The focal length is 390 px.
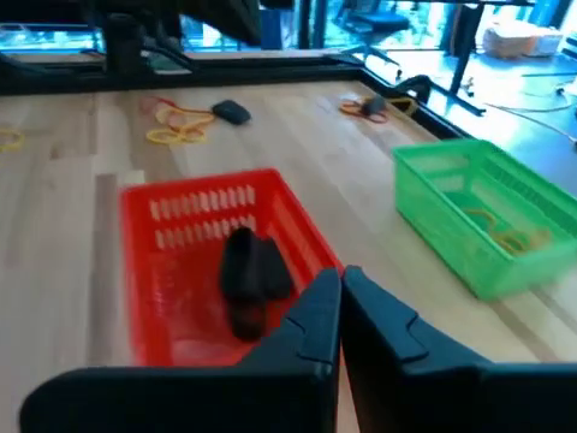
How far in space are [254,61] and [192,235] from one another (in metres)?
0.441

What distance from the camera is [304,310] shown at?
0.249ft

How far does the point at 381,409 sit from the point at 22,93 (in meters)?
0.609

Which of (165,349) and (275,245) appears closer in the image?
(165,349)

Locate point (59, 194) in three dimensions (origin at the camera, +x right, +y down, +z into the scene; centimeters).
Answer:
(-20.3, -2.0, 35.5)

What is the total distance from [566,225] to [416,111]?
29.2 cm

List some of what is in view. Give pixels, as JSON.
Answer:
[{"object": "red basket", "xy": [215, 271]}]

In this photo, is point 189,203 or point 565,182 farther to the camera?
point 565,182

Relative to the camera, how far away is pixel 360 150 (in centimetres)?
46.2

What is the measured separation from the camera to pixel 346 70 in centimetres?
66.1

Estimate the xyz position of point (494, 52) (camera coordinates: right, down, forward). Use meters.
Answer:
(2.057, -1.637, 3.781)

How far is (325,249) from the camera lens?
0.767ft

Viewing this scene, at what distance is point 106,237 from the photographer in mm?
313

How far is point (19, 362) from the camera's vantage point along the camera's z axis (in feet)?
0.743

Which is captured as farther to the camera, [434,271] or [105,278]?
[434,271]

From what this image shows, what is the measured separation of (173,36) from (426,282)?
0.687 meters

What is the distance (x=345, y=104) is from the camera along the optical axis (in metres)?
0.574

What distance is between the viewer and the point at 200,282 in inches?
11.01
